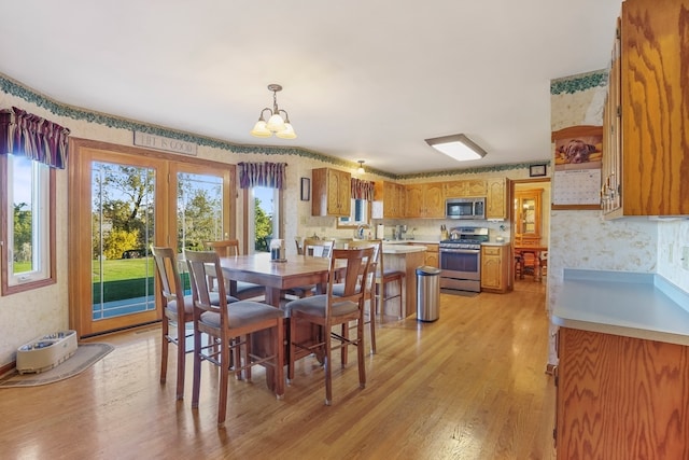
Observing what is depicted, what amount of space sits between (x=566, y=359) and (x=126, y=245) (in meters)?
4.18

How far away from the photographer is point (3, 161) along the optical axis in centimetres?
269

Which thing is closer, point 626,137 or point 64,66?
point 626,137

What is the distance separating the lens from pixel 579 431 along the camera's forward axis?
50.2 inches

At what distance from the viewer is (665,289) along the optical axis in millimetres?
1816

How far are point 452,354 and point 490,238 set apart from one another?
3.93 m

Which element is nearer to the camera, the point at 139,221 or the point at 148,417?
the point at 148,417

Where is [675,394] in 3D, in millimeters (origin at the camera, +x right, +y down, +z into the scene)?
(1105, 550, 1148)

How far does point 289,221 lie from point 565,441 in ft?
13.8

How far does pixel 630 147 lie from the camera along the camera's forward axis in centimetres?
119

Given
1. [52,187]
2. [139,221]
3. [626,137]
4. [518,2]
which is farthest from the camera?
[139,221]

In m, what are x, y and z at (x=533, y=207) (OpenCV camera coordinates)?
(4.30, -0.51, 7.82)

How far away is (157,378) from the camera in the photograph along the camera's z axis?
262 cm

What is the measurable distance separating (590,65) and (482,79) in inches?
27.9

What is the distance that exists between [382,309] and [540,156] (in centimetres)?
372

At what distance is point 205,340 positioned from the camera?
136 inches

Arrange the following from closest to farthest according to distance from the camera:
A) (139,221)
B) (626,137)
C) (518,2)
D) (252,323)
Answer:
(626,137) → (518,2) → (252,323) → (139,221)

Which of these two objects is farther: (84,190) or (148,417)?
(84,190)

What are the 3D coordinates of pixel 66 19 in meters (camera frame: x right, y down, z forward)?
(-1.57, -1.18, 1.94)

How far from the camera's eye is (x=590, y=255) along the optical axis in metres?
2.47

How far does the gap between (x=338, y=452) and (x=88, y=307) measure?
125 inches

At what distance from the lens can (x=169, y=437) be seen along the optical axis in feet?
6.22

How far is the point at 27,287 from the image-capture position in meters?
2.91
